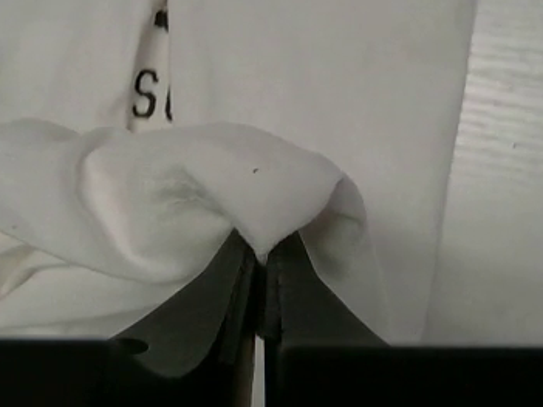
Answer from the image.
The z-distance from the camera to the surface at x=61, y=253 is 153 millimeters.
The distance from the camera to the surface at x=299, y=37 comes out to 259 millimeters.
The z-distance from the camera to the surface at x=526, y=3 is 238 millimeters.
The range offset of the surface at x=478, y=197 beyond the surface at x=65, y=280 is 79 millimeters.
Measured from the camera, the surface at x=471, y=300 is 247 millimeters away.
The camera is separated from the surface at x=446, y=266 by 248 millimeters.
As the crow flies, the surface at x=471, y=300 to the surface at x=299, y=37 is 132 millimeters.
